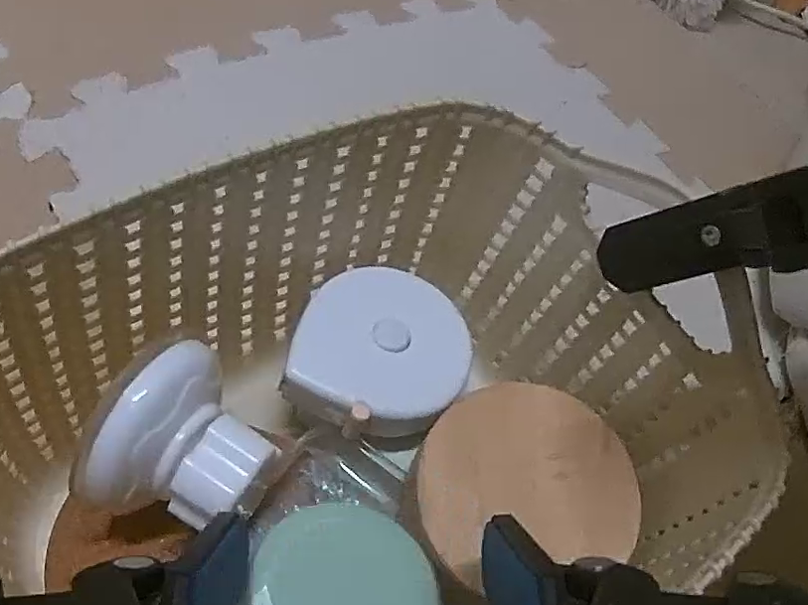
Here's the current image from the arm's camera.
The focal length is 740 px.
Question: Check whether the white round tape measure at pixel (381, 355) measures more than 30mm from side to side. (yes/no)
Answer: yes

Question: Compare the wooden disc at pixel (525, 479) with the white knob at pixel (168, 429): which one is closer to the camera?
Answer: the white knob

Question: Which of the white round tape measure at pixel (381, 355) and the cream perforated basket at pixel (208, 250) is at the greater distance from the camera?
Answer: the white round tape measure

